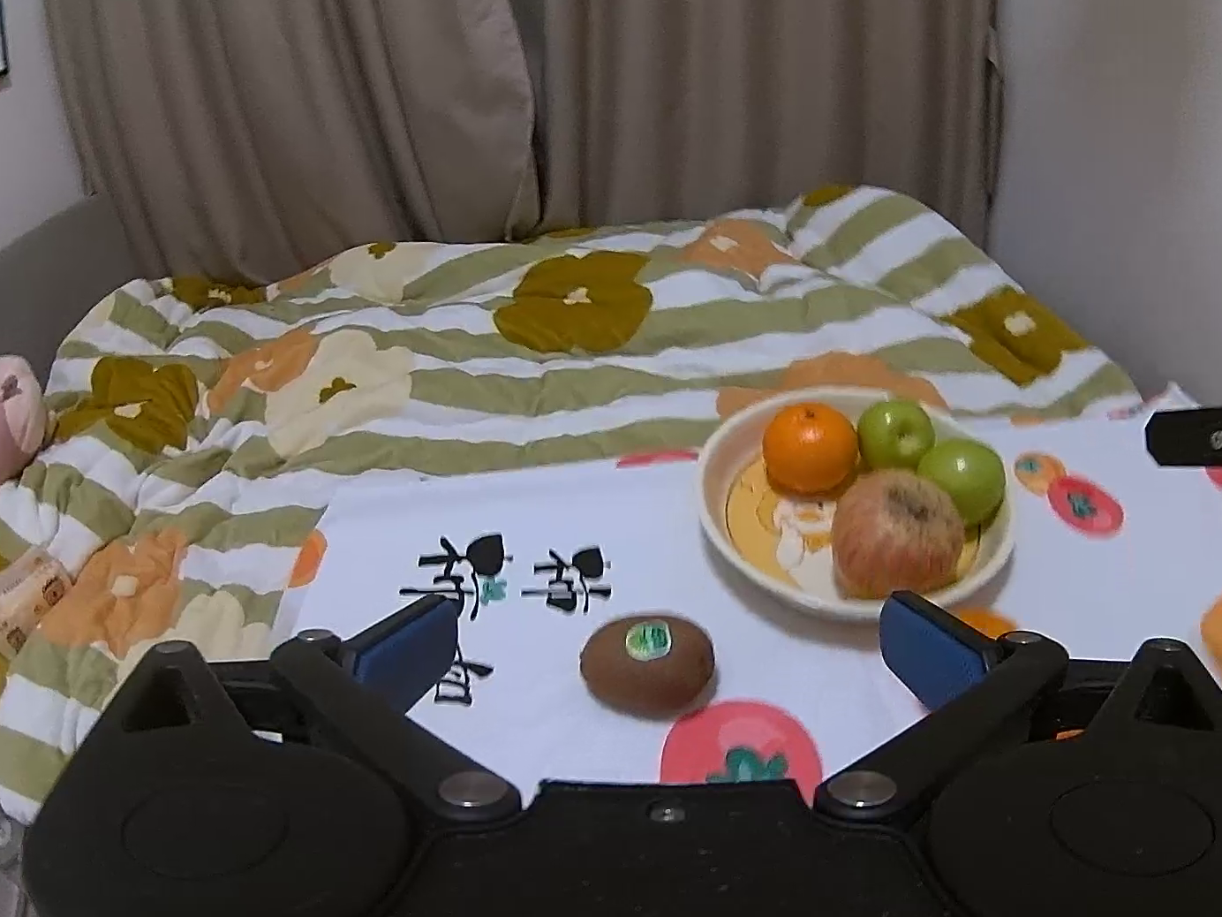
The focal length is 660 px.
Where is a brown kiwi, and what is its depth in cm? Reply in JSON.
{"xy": [647, 665], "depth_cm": 29.6}
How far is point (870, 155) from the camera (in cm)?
137.7
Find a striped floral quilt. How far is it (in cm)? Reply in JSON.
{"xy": [501, 332], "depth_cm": 100.5}
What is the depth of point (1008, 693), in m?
0.079
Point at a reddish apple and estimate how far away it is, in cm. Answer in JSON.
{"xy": [896, 533], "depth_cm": 30.7}
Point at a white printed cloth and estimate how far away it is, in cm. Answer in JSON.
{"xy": [1120, 571], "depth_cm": 34.9}
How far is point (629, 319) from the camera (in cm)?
96.8
